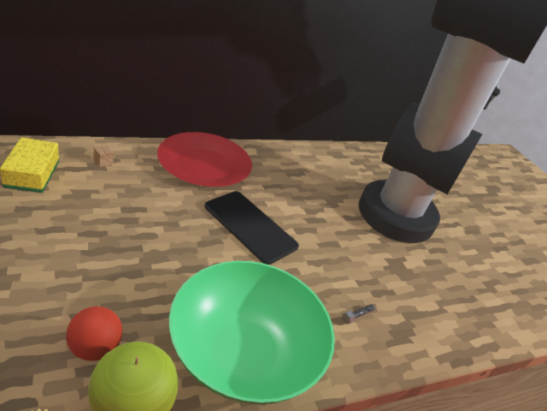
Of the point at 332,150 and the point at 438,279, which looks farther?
the point at 332,150

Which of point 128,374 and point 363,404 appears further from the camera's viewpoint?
point 363,404

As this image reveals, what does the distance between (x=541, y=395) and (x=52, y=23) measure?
6.246 ft

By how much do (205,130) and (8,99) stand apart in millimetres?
480

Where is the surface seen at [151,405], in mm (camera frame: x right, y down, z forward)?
(-111, 181, 423)

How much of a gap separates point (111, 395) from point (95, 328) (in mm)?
84

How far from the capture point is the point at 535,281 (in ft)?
2.630

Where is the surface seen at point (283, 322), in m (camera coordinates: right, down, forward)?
(0.013, 0.149, 0.592)

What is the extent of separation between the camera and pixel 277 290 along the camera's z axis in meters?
0.605

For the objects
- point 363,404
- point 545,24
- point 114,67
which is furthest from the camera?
point 114,67

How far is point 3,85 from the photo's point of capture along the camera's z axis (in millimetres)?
1049

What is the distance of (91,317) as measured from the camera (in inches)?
19.01

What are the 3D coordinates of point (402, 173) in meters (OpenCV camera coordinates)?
(0.213, -0.053, 0.765)

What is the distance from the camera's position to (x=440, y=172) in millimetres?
715

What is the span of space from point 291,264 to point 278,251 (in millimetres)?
27

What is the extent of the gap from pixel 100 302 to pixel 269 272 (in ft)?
0.693

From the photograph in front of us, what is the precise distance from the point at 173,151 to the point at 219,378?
44.5cm

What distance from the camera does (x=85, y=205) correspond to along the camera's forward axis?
690 mm

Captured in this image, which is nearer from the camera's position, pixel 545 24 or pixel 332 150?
pixel 545 24

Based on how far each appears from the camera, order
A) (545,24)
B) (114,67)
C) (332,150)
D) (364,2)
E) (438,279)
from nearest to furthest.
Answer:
(545,24)
(438,279)
(332,150)
(114,67)
(364,2)

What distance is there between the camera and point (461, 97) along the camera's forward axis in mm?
619

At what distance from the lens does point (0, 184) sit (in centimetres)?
68.2

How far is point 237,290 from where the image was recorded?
601 mm
